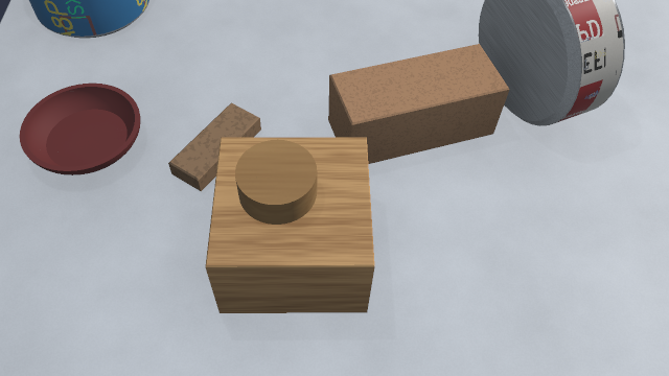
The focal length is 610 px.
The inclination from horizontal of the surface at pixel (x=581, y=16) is 30 deg.
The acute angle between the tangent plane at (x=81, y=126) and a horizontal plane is 0 deg.
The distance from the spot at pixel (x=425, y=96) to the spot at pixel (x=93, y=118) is 18.7 cm.
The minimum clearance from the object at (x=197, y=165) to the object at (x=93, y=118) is 2.3 cm.
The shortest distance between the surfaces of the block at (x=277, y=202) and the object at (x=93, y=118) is 5.7 cm.
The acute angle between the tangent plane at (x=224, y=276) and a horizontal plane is 90 deg.
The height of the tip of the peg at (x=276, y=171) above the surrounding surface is 1.5 cm.
